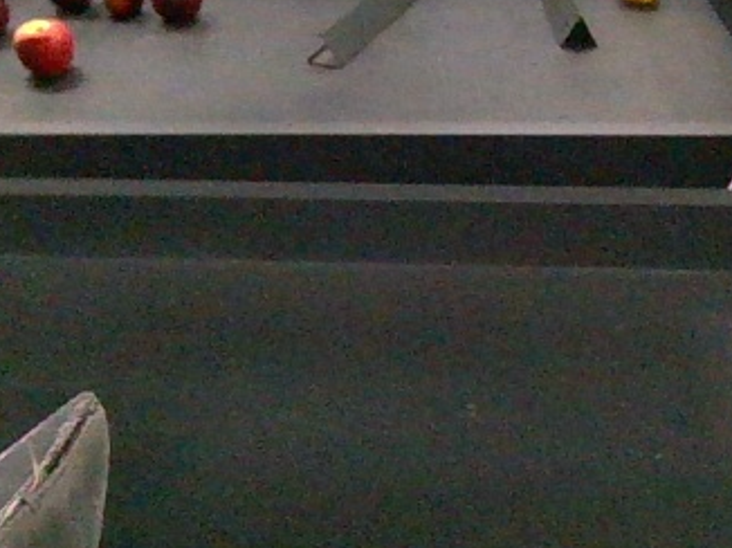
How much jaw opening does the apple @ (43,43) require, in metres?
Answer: 0.08 metres
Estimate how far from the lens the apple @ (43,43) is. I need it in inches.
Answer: 45 inches
